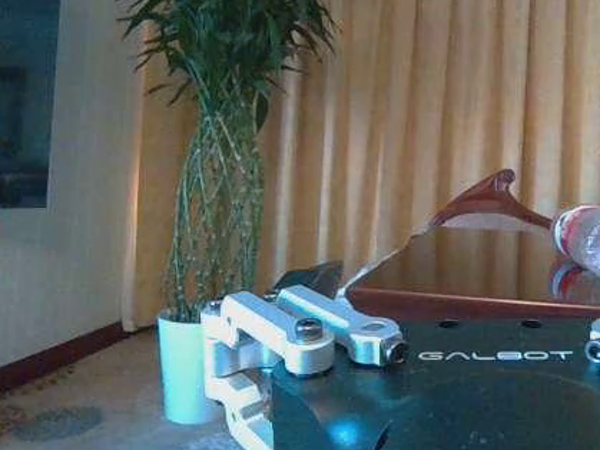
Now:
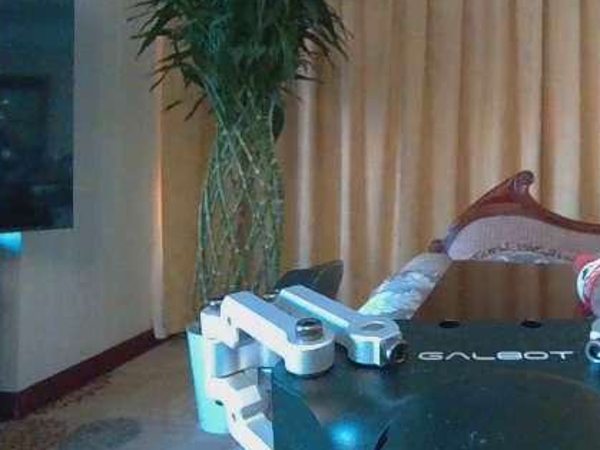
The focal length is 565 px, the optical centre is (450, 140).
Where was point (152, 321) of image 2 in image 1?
[121, 312]
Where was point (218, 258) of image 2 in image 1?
[193, 244]
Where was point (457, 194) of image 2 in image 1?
[437, 191]
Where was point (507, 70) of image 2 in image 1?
[492, 73]
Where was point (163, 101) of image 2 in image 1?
[147, 84]
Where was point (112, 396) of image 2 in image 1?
[75, 385]
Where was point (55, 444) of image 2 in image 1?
[13, 430]
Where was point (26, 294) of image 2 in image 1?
out of view
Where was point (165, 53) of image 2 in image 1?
[151, 35]
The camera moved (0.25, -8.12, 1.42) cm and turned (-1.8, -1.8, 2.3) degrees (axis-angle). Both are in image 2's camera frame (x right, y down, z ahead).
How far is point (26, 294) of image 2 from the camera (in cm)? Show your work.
Match in image 1: out of view, so can't triangulate
Depth ≈ 204.8 cm
